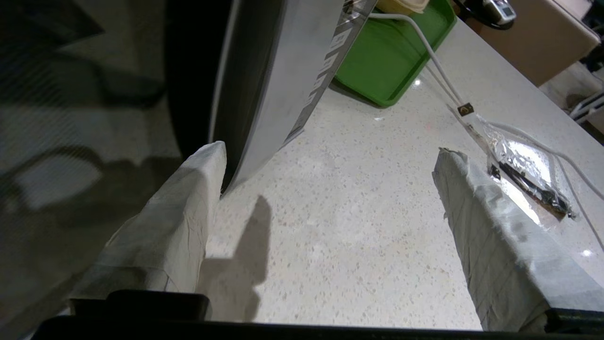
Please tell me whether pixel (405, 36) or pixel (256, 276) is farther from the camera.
pixel (405, 36)
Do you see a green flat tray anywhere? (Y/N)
Y
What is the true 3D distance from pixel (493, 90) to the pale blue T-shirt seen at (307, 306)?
no pale blue T-shirt in view
